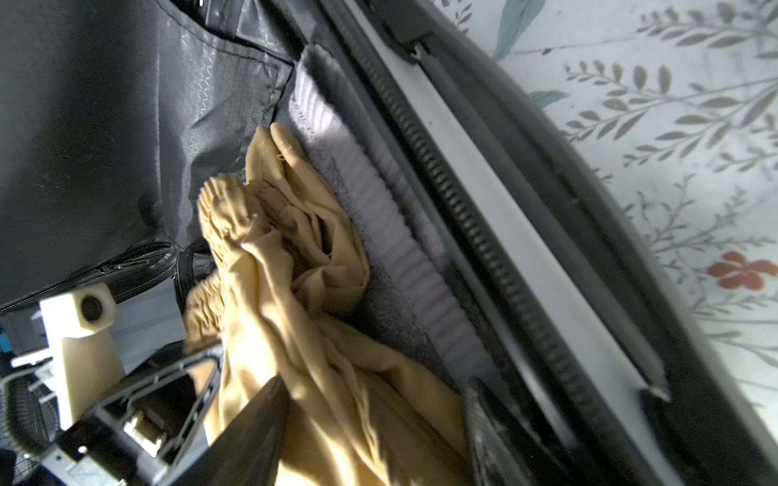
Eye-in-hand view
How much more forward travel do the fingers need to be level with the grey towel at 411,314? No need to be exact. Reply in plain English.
Projected onto the approach axis, the distance from the fingertips to the grey towel at 411,314 comes to 26 mm.
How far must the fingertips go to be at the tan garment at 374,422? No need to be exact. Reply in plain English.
The distance separating the tan garment from the fingertips is 12 mm.
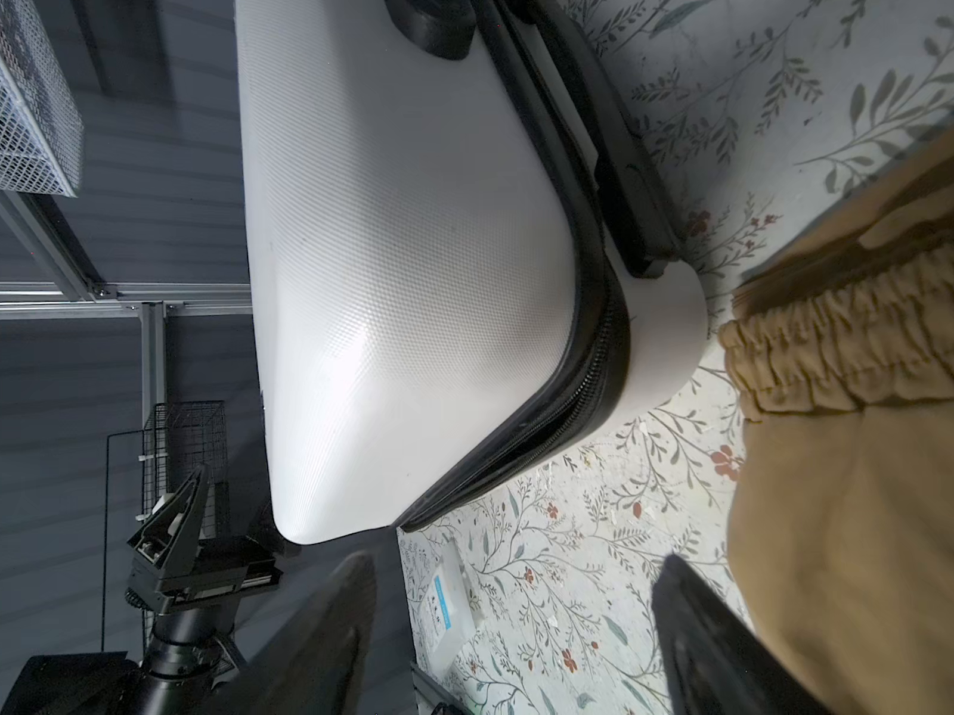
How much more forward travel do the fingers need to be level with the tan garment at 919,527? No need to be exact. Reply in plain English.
Projected onto the approach axis, the distance from the fingertips to the tan garment at 919,527 comes to 24 mm.
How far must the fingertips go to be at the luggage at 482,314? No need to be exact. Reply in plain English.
The distance separating the luggage at 482,314 from the fingertips is 66 mm.
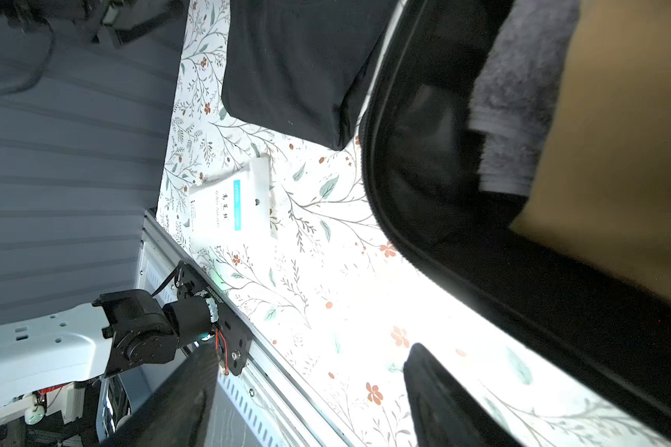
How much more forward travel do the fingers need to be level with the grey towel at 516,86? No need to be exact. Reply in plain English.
Projected onto the approach axis, the distance from the fingertips to the grey towel at 516,86 comes to 83 mm.
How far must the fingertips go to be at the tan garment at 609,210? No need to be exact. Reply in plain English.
The distance separating the tan garment from the fingertips is 131 mm.
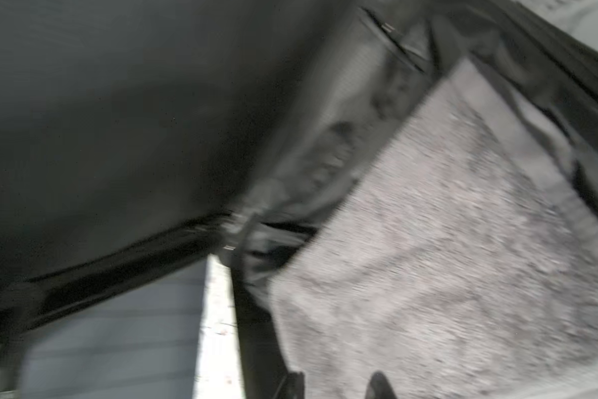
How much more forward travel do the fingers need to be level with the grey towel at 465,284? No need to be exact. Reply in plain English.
Projected onto the approach axis, the distance from the fingertips to the grey towel comes to 127 mm.
